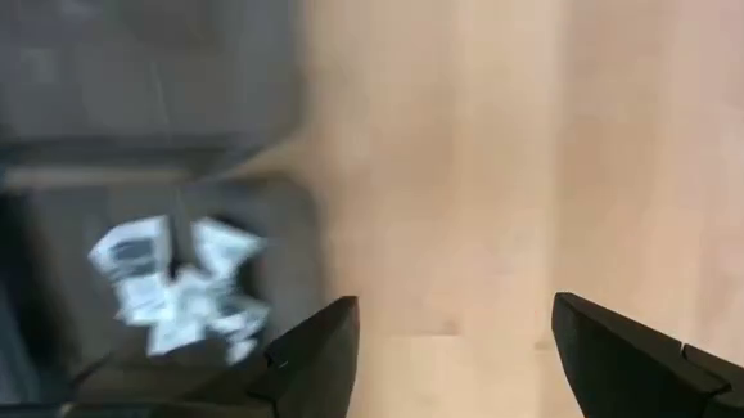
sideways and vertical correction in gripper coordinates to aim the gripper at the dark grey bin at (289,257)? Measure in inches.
left: 3.1 inches, down: 1.3 inches
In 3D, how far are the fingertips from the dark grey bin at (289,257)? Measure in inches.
5.5 inches
